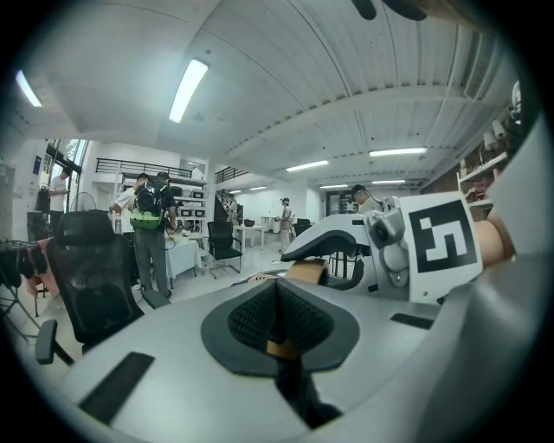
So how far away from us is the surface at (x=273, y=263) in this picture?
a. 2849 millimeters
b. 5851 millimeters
a
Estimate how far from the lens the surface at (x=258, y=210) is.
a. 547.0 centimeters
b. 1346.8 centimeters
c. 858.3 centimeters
a
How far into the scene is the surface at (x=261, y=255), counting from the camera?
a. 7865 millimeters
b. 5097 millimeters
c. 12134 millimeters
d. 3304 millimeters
d
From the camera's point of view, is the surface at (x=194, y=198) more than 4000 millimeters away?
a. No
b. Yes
a
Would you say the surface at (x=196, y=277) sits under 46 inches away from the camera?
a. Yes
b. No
b
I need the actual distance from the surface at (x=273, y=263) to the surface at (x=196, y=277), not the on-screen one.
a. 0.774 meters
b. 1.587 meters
b
